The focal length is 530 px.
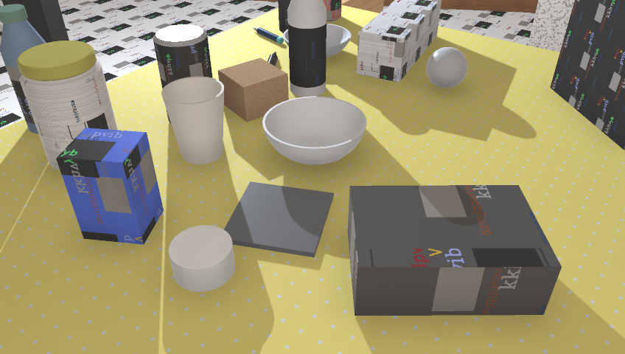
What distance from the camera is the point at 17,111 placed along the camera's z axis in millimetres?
2572

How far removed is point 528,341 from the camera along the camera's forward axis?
0.43 m

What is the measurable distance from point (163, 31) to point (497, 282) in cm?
48.7

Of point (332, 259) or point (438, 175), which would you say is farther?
point (438, 175)

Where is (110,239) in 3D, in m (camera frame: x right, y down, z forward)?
(-0.200, 0.062, 0.527)

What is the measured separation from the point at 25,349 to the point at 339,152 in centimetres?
35.4

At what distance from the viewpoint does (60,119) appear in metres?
0.58

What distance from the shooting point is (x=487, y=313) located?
451 millimetres

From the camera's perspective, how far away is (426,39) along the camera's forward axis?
0.90 meters

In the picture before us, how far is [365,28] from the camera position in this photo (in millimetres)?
811

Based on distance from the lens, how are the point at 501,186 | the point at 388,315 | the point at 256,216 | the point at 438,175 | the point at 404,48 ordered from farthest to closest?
the point at 404,48
the point at 438,175
the point at 256,216
the point at 501,186
the point at 388,315

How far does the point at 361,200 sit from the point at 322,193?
102 mm

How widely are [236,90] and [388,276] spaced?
38.3 cm

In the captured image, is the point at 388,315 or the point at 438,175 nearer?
the point at 388,315

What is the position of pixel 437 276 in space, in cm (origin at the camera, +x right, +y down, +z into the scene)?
(10.0, 7.9, 42.4)

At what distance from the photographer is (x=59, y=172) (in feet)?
2.06

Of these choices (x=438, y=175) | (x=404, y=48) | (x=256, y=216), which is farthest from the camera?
(x=404, y=48)

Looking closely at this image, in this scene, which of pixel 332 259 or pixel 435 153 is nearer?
pixel 332 259

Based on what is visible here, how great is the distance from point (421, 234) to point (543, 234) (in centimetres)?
10.2

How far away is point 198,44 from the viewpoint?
2.118 feet

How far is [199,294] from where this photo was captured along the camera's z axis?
1.554 feet

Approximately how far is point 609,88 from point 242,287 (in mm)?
526

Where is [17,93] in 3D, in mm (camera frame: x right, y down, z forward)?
(-372, -105, 670)
